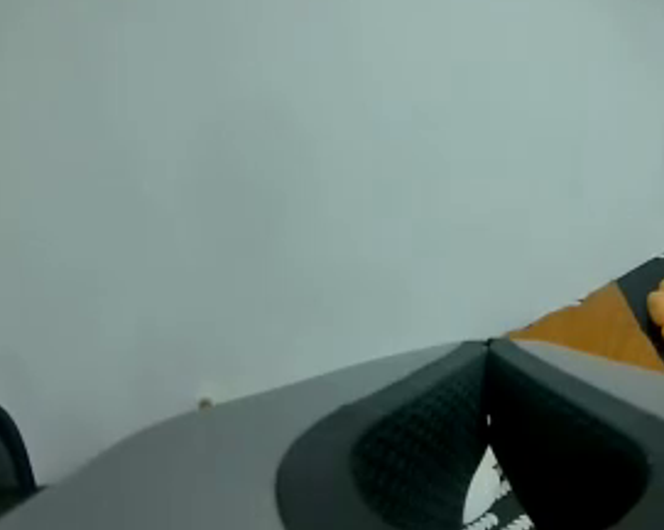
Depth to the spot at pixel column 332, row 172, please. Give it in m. 0.924m.
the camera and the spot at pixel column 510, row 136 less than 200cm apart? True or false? True.
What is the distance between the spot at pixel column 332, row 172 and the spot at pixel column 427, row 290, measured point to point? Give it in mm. 400mm.
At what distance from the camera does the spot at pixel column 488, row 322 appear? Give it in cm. 103.7cm.
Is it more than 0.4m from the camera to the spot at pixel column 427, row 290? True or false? True.
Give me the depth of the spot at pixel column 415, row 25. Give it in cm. 88.2cm.
